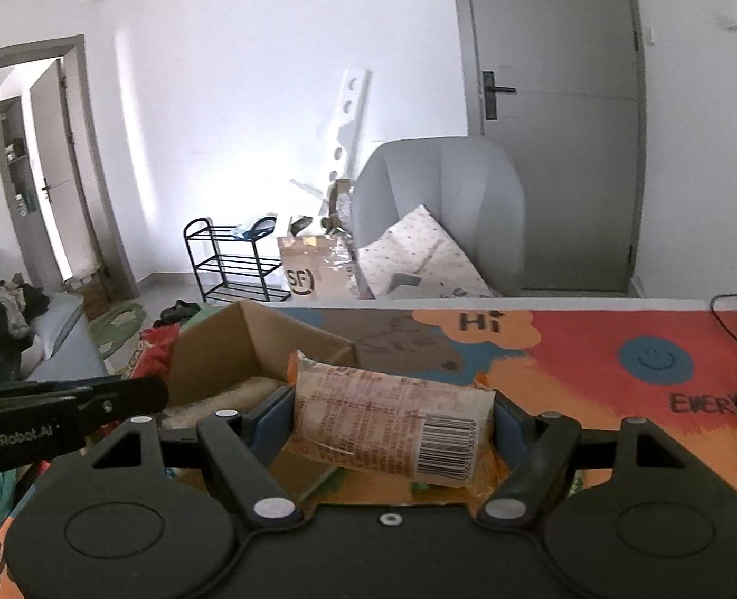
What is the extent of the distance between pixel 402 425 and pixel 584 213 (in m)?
1.945

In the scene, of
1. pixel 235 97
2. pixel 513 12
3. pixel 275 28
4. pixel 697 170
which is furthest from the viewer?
pixel 235 97

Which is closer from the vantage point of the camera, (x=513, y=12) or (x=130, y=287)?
(x=513, y=12)

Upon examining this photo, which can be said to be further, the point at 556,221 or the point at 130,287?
the point at 130,287

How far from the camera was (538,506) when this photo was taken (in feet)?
0.178

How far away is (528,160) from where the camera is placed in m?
1.663

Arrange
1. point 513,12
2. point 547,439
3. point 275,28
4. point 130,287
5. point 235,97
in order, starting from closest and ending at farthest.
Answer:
point 547,439 < point 513,12 < point 275,28 < point 235,97 < point 130,287

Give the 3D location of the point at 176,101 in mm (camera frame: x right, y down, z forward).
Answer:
(-1192, -1205, 1990)

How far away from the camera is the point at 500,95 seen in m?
1.557

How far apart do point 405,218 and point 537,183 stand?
1028 mm

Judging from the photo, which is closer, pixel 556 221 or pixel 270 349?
pixel 270 349

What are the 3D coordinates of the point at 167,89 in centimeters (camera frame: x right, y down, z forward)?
(-126.8, -129.4, 196.8)

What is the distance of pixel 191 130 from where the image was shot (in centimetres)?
205.4

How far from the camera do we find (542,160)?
5.385 feet

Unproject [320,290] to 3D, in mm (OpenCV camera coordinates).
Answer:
(-235, -46, 1935)

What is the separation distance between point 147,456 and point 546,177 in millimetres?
1934

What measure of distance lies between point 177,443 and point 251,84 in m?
2.196

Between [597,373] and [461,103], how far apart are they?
5.340 feet

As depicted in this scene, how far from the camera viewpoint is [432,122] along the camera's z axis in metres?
1.708

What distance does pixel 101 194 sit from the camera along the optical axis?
222.5 cm

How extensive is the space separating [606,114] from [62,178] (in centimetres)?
354.2

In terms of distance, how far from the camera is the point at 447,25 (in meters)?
1.464

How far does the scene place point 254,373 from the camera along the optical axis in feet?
1.312
